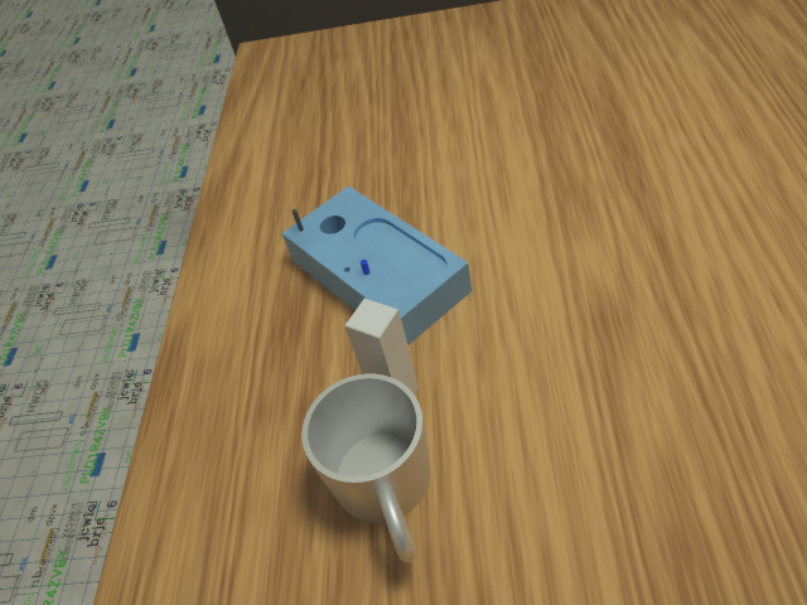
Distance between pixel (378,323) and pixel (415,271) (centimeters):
11.9
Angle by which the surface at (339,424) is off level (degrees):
87
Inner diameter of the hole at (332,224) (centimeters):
2.3
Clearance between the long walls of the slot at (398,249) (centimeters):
3.4
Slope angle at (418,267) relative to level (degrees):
0
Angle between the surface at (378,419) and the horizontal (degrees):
86
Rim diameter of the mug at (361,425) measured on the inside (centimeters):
6.7
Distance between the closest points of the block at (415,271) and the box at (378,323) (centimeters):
2.7
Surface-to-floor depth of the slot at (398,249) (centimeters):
0.5
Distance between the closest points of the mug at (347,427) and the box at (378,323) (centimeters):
1.1
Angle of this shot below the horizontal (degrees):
49
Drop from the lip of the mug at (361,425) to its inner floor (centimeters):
6.6
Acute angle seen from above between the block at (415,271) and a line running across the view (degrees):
47
